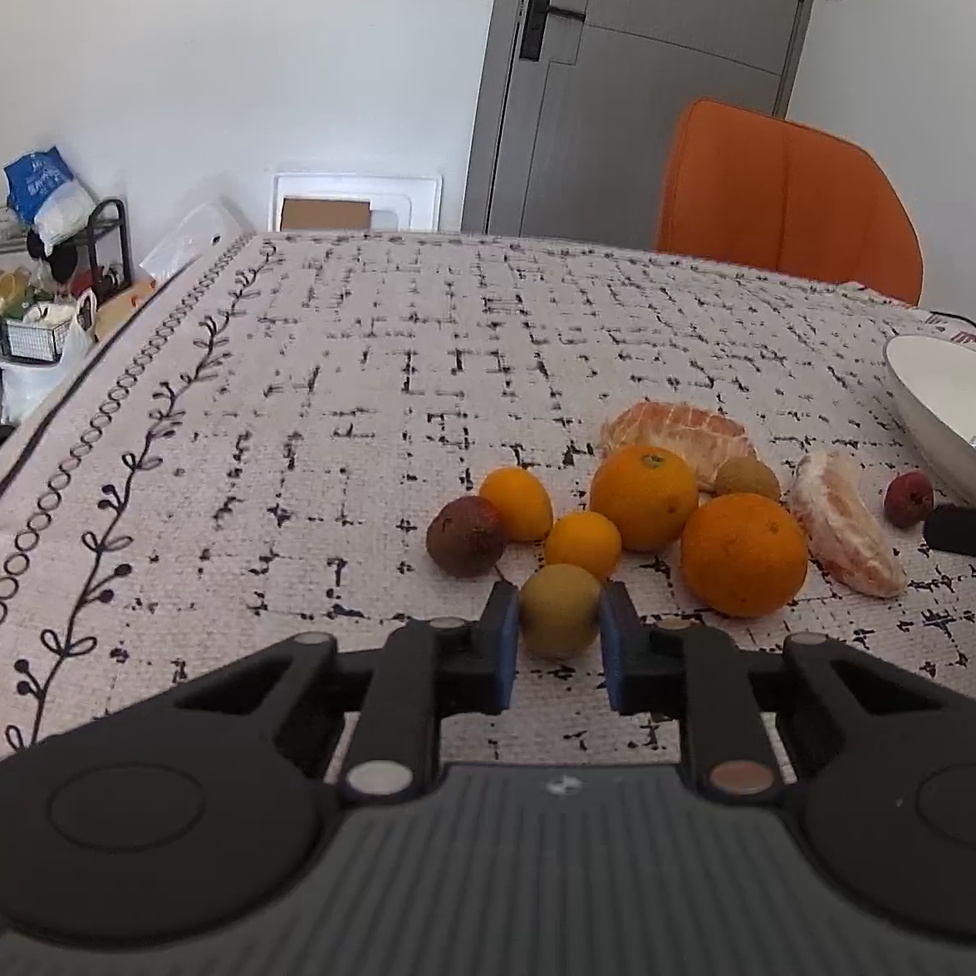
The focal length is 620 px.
If a pointer moved straight across the picture from left to right, would it pass the peeled citrus wedge before the small round greenish-brown fruit @ 559,609? No.
Would lifting the peeled citrus wedge straight up in the picture leave it on the right side of the image? Yes.
With one ping from a sonar on the camera, would it pick up the echo off the peeled citrus wedge before the one off the small round greenish-brown fruit @ 559,609? No.
In a depth map from this camera where larger values mean farther, would the small round greenish-brown fruit @ 559,609 have a smaller value than the peeled citrus wedge? Yes.
